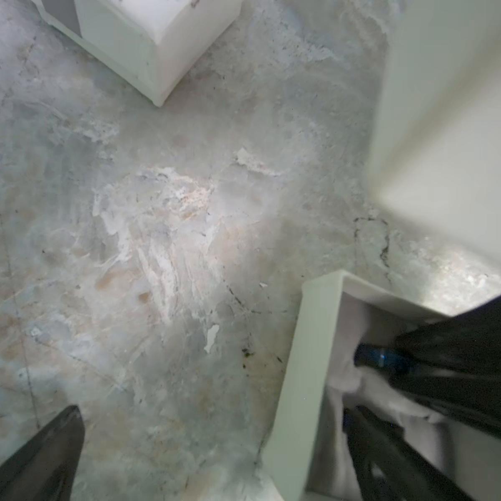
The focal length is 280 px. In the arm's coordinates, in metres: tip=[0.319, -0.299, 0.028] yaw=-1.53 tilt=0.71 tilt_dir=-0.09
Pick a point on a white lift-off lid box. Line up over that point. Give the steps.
White lift-off lid box: pixel (149, 39)
Where the gripper would land: (209, 399)
Gap right in the picture ≈ -0.027 m
Gap up in the picture ≈ 0.126 m
Picture right, in the arm's axes = (cos(yaw), sin(yaw)) = (cos(-1.53), sin(-1.53)) = (0.041, -0.999)
Picture up, in the arm's axes = (-sin(yaw), cos(yaw)) = (0.999, 0.041)
Move = gap right · picture right + gap up · picture up = -0.027 · (0.041, -0.999) + 0.126 · (0.999, 0.041) = (0.125, 0.032) m
Goal = tip + move = (0.319, -0.299) + (0.125, 0.032) = (0.444, -0.267) m
Distance to move = √(0.125² + 0.032²) = 0.129 m
Lined up before the move (within 0.02 m)? 0.129 ≥ 0.02, so no
